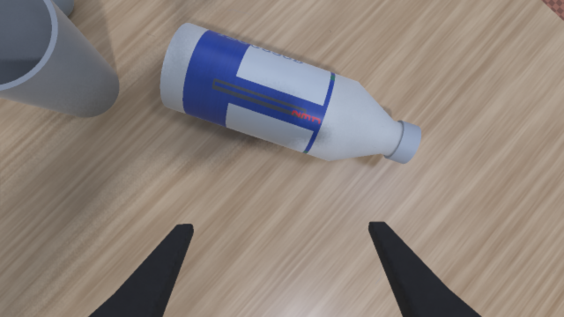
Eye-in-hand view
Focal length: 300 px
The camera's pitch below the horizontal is 83 deg.
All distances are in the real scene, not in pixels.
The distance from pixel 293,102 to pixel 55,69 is 13.1 centimetres.
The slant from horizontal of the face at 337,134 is 33 deg.
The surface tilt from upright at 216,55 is 80 deg.
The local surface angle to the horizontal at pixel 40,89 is 85 deg.
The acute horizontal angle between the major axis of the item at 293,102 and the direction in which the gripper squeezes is 19 deg.
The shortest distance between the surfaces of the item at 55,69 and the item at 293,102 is 4.4 centimetres.
